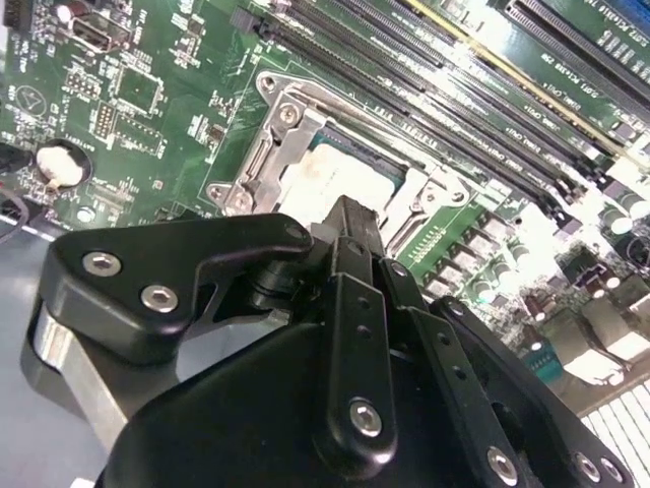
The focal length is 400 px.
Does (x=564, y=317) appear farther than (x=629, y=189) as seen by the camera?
Yes

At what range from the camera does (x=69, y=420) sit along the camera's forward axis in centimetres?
15.0

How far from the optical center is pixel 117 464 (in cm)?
5.0

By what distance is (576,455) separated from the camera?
0.078 meters

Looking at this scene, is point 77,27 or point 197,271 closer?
point 197,271

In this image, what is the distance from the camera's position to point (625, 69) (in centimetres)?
14.0

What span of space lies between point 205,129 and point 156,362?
0.125 metres

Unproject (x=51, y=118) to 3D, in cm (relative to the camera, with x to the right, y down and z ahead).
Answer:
(-11.9, -5.4, 17.4)

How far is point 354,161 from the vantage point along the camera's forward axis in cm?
16.8

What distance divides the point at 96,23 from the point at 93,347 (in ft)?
0.430

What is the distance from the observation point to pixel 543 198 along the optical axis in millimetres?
174

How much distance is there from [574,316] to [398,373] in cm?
16.8

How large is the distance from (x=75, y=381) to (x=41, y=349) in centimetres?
1.0

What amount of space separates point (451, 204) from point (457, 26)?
0.239 ft

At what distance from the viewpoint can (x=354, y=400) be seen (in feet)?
0.213

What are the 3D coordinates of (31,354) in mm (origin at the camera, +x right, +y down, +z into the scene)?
(-56, 22, 76)

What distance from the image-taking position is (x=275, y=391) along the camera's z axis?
2.69 inches

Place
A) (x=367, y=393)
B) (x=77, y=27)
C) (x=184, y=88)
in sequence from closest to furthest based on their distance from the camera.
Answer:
1. (x=367, y=393)
2. (x=77, y=27)
3. (x=184, y=88)

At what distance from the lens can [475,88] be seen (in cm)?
15.4

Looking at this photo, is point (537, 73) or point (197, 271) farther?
point (537, 73)

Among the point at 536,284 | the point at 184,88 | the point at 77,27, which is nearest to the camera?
the point at 77,27

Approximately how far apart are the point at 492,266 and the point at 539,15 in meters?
0.113

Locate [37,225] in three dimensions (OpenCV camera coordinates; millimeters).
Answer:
(-145, -8, 202)
